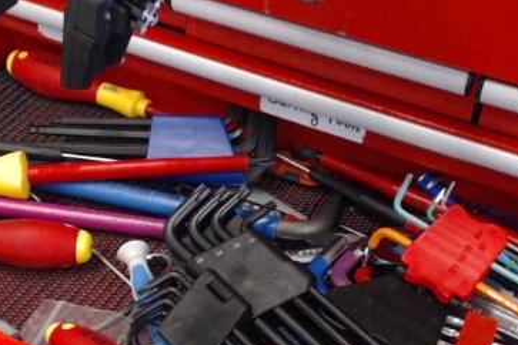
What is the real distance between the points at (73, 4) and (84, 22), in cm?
0.7
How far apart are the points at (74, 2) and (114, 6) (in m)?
0.013
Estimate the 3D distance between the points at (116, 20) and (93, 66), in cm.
2.0
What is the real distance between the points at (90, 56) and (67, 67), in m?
0.016
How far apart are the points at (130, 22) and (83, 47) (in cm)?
2.0
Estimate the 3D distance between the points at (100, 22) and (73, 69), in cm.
2.9
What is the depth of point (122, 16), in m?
0.297
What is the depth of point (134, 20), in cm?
29.5
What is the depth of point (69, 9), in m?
0.295
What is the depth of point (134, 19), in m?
0.294
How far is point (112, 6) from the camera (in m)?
0.293
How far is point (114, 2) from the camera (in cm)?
29.3
